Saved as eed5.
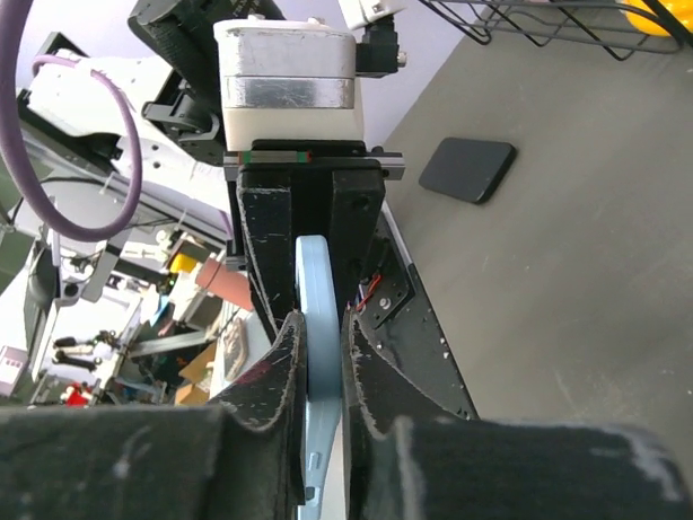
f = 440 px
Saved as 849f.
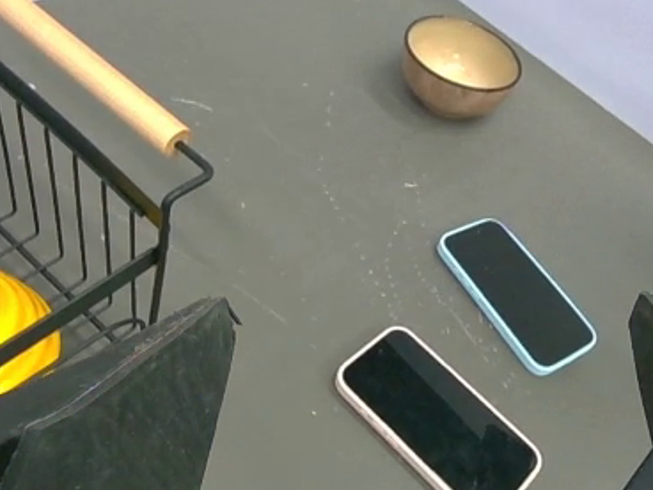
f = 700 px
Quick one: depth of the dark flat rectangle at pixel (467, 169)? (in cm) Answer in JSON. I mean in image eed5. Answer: {"value_cm": 49.8}
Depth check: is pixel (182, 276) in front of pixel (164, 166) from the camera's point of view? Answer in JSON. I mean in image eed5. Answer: {"value": false}
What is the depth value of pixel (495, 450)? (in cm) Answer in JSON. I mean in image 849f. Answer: {"value_cm": 48.4}
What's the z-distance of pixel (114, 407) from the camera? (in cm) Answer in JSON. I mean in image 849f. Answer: {"value_cm": 10.2}
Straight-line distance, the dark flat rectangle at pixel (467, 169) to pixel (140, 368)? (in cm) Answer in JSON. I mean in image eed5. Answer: {"value_cm": 322.7}
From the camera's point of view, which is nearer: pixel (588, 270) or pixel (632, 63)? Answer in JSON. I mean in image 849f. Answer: {"value": "pixel (588, 270)"}
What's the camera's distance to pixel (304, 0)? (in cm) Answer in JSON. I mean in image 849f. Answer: {"value_cm": 83.1}
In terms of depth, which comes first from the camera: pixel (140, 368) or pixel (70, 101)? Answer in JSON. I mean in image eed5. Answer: {"value": "pixel (70, 101)"}
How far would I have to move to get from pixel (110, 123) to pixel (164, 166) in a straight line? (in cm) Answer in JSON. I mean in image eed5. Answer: {"value_cm": 9.7}
